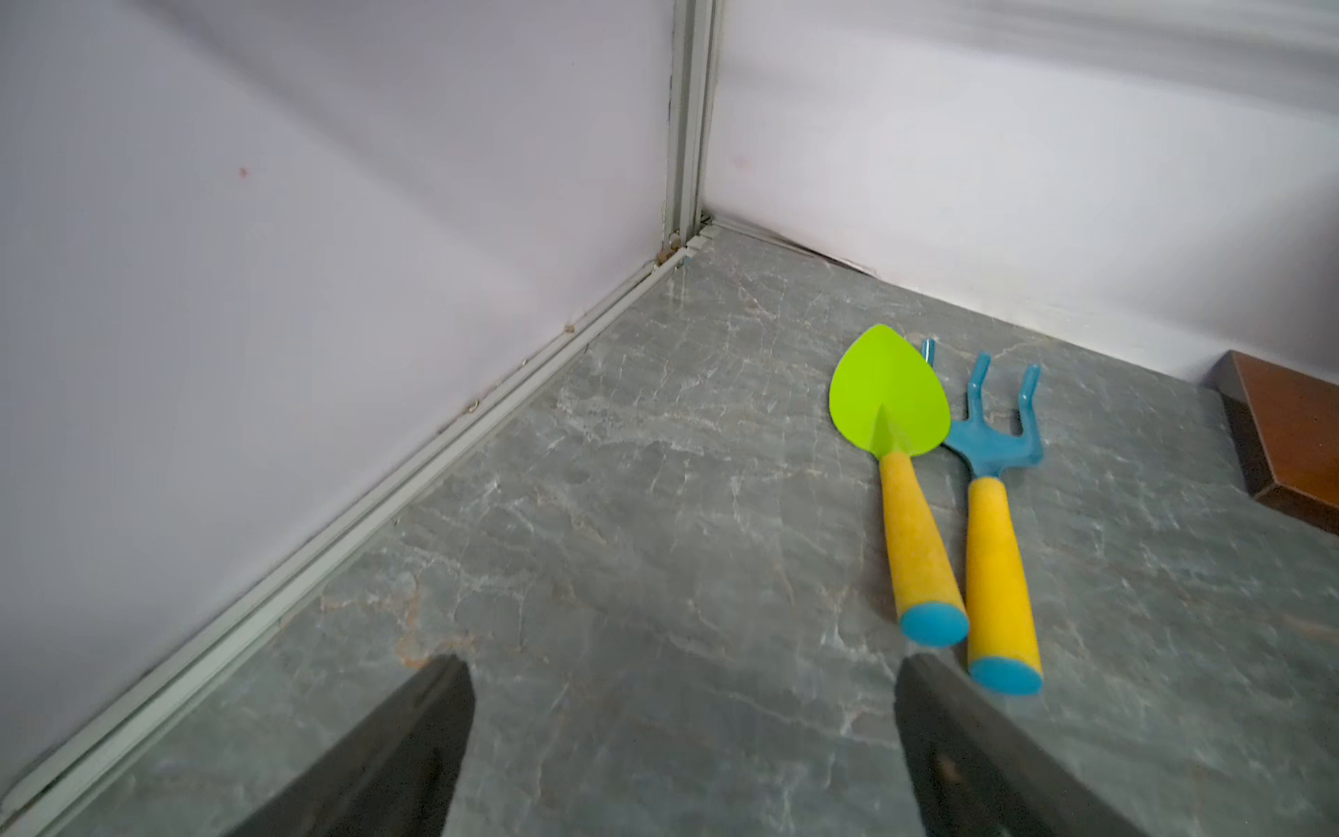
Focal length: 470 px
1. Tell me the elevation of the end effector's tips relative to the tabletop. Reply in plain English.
The tips are 107mm up.
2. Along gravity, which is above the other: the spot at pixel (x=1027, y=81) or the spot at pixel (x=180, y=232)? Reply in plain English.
The spot at pixel (x=1027, y=81) is higher.
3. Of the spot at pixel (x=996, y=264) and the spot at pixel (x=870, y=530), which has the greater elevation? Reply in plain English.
It's the spot at pixel (x=996, y=264).
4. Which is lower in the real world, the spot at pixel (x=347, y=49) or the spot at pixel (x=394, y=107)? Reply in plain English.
It's the spot at pixel (x=394, y=107).
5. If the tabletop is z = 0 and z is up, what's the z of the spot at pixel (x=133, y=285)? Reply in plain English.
Its height is 108mm.
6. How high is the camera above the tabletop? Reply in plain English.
It's 210mm up.
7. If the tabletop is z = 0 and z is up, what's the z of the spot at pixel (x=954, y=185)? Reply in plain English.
It's 74mm up.
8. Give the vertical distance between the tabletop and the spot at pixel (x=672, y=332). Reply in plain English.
It's 0mm up.
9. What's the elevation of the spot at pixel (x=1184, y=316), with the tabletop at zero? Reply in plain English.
It's 29mm up.
